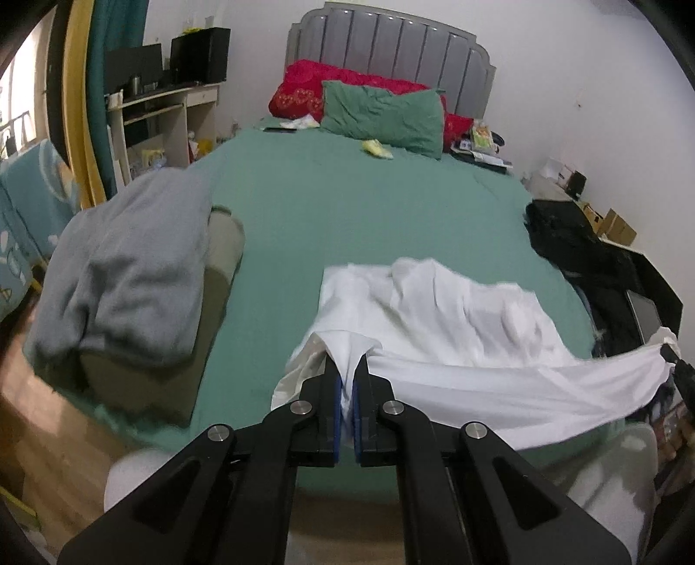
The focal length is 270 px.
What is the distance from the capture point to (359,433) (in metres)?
0.069

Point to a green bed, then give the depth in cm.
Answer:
[349,217], 57.2 cm

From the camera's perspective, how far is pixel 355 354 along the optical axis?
4.25 inches

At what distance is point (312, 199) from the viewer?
613mm

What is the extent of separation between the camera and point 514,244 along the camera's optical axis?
628 mm

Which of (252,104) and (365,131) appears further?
(252,104)

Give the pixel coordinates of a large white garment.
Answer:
[456, 329]

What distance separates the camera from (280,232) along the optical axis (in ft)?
1.636

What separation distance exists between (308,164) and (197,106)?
1347 millimetres

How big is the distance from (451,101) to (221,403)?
2.051m

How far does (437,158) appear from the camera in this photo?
3.573 ft

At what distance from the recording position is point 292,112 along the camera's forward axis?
3.991 ft

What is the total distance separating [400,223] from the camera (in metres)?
0.586

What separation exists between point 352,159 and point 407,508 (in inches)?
38.03

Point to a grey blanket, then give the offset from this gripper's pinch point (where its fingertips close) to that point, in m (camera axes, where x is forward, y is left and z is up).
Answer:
(126,269), offset (0.034, 0.175, 0.047)

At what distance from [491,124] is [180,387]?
230.0cm

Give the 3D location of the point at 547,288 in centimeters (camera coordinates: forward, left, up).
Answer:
(50.9, -48.9, -0.8)

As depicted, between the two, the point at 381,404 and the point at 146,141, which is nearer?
the point at 381,404

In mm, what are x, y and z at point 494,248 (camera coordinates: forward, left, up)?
(583, -373, 89)

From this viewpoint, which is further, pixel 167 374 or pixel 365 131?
pixel 365 131
